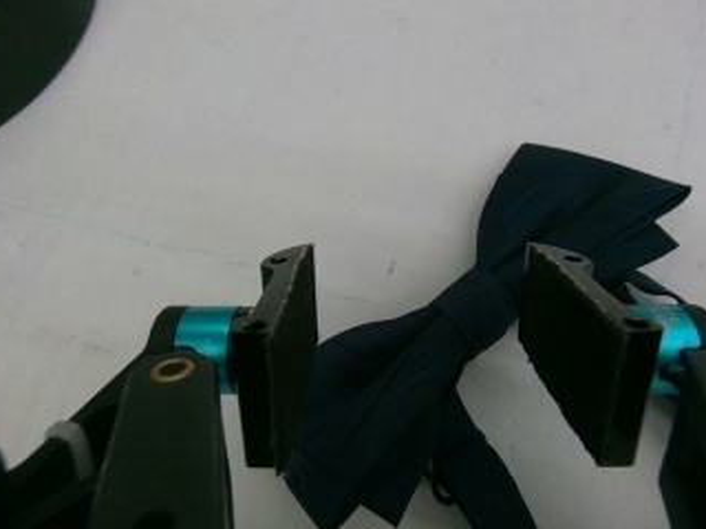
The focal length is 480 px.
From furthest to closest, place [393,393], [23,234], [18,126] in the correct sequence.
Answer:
[18,126] > [23,234] > [393,393]

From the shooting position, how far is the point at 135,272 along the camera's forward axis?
0.543ft

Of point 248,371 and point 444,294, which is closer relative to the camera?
point 248,371

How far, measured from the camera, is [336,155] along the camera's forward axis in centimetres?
16.6

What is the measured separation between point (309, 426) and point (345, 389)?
1.0cm

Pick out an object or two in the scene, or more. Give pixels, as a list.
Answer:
- dark navy bow tie [400,386]

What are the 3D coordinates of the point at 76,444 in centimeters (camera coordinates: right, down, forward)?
(-3.5, 2.3, 6.1)

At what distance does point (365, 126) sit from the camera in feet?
0.550

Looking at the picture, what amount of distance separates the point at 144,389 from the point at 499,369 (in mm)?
97

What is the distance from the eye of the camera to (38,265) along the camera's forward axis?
0.573 ft

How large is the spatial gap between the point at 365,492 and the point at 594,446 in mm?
50

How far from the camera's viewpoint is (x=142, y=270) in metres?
0.165

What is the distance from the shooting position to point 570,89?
0.157 m

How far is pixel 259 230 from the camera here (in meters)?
0.162

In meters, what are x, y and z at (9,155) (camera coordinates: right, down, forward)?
(-0.138, -0.044, 0.197)

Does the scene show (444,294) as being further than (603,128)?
No

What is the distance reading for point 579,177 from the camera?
0.122 meters

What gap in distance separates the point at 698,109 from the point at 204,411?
0.168 meters
